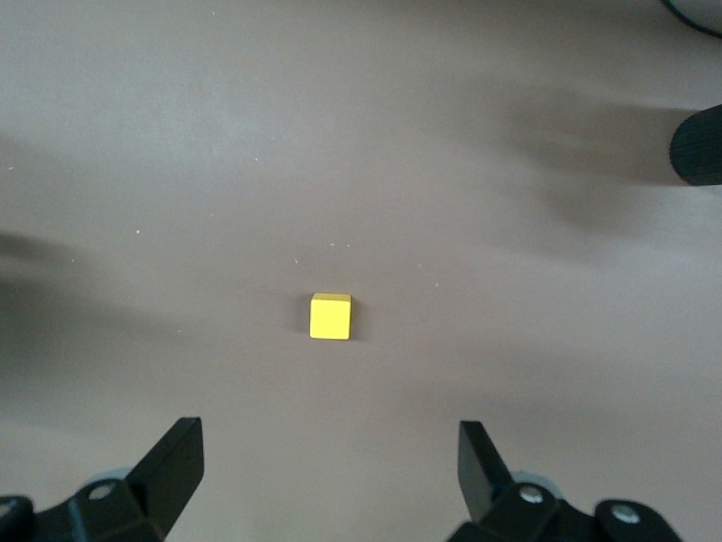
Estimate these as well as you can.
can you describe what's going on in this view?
a small yellow cube sits on a plain greyish surface with a few tiny white specks around it. two black gripper fingers reach in from the bottom corners, and a dark rounded object and a bit of dark cable show at the right edge. soft shadows fall across the surface on both sides.
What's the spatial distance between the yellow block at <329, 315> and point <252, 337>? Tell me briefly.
Estimated: 130 mm.
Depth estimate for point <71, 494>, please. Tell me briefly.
Maybe 651 mm.
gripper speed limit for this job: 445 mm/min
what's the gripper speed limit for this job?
the gripper speed limit is 445 mm/min.
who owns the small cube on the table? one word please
unknown
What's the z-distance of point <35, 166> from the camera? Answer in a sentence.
The depth is 583 mm.
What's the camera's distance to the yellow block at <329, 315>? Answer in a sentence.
The camera is 556 mm from the yellow block at <329, 315>.
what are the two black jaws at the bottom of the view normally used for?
they're normally used for gripping and picking things up.
